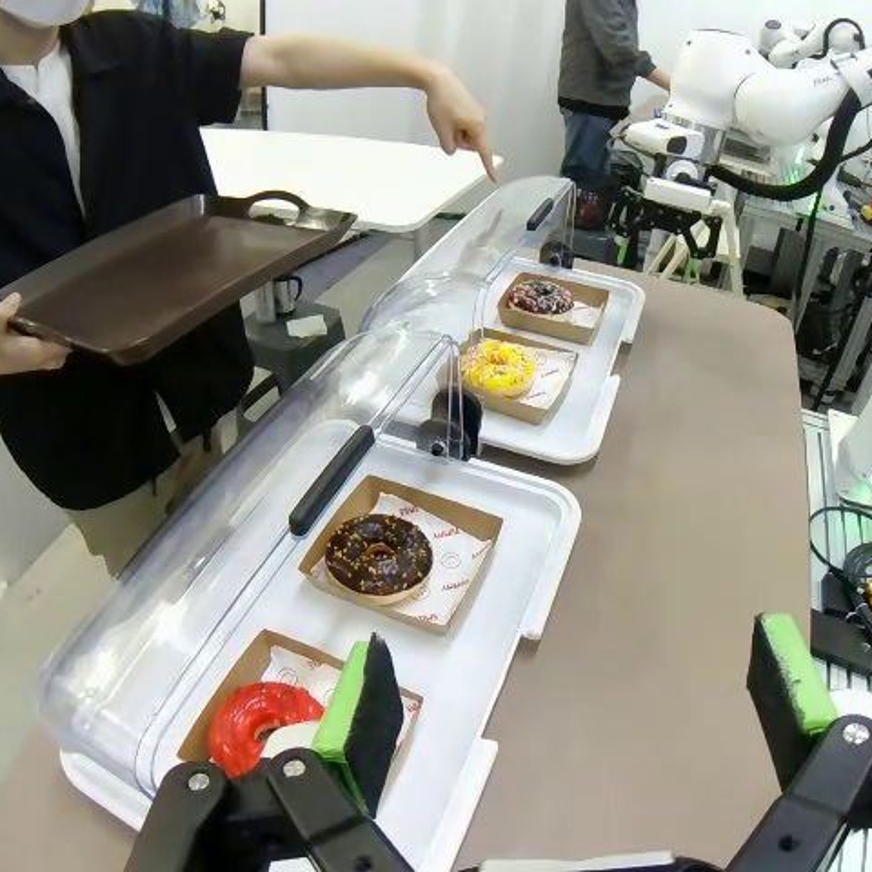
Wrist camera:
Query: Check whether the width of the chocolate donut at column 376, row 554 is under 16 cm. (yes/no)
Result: yes
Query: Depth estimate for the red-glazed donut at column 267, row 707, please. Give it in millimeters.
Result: It's about 425 mm away.
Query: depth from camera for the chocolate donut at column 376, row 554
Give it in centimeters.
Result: I'd say 55.0 cm.
